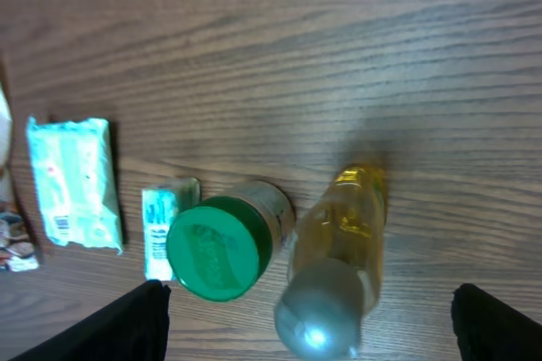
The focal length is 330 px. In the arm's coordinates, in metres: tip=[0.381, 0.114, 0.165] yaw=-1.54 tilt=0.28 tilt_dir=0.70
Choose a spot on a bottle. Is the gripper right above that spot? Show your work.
Bottle: pixel (332, 293)
Where the gripper would land: (334, 248)
Offset right in the image: about 0.002 m
Offset up in the image: about -0.007 m
Image right, in the arm's axes = (cos(yaw), sin(yaw)) = (cos(-1.54), sin(-1.54)) = (0.031, -1.000)
Image up, in the arm's axes = (-sin(yaw), cos(yaw)) = (1.000, 0.031)
Move = offset right * image right + offset up * image up = 0.002 * (0.031, -1.000) + (-0.007) * (1.000, 0.031) = (-0.007, -0.002) m
Goal = tip + move = (0.381, 0.114) + (-0.007, -0.002) = (0.374, 0.112) m
Length of the move = sqrt((-0.007)^2 + (-0.002)^2) = 0.007 m
Lined up (within 0.02 m)? 0.007 < 0.02, so yes
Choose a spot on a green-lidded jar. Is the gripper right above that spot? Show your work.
Green-lidded jar: pixel (228, 234)
Where the gripper would land: (334, 248)
Offset right in the image: about -0.073 m
Offset up in the image: about -0.022 m, ignoring height (the point only appears above the landing spot because of the viewpoint)
Image right, in the arm's axes = (cos(yaw), sin(yaw)) = (cos(-1.54), sin(-1.54)) = (0.031, -1.000)
Image up, in the arm's axes = (-sin(yaw), cos(yaw)) = (1.000, 0.031)
Move = offset right * image right + offset up * image up = -0.073 * (0.031, -1.000) + (-0.022) * (1.000, 0.031) = (-0.024, 0.072) m
Goal = tip + move = (0.381, 0.114) + (-0.024, 0.072) = (0.357, 0.186) m
Length of the move = sqrt((-0.024)^2 + 0.072^2) = 0.076 m
Lined up (within 0.02 m)? 0.076 >= 0.02, so no
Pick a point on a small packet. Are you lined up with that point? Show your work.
Small packet: pixel (168, 197)
Where the gripper would land: (334, 248)
Offset right in the image: about -0.139 m
Offset up in the image: about -0.012 m, ignoring height (the point only appears above the landing spot because of the viewpoint)
Image right, in the arm's axes = (cos(yaw), sin(yaw)) = (cos(-1.54), sin(-1.54)) = (0.031, -1.000)
Image up, in the arm's axes = (-sin(yaw), cos(yaw)) = (1.000, 0.031)
Move = offset right * image right + offset up * image up = -0.139 * (0.031, -1.000) + (-0.012) * (1.000, 0.031) = (-0.016, 0.139) m
Goal = tip + move = (0.381, 0.114) + (-0.016, 0.139) = (0.365, 0.253) m
Length of the move = sqrt((-0.016)^2 + 0.139^2) = 0.140 m
Lined up (within 0.02 m)? 0.140 >= 0.02, so no
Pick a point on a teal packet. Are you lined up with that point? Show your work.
Teal packet: pixel (70, 152)
Where the gripper would land: (334, 248)
Offset right in the image: about -0.249 m
Offset up in the image: about 0.018 m
Image right, in the arm's axes = (cos(yaw), sin(yaw)) = (cos(-1.54), sin(-1.54)) = (0.031, -1.000)
Image up, in the arm's axes = (-sin(yaw), cos(yaw)) = (1.000, 0.031)
Move = offset right * image right + offset up * image up = -0.249 * (0.031, -1.000) + 0.018 * (1.000, 0.031) = (0.010, 0.250) m
Goal = tip + move = (0.381, 0.114) + (0.010, 0.250) = (0.391, 0.364) m
Length of the move = sqrt(0.010^2 + 0.250^2) = 0.250 m
Lined up (within 0.02 m)? 0.250 >= 0.02, so no
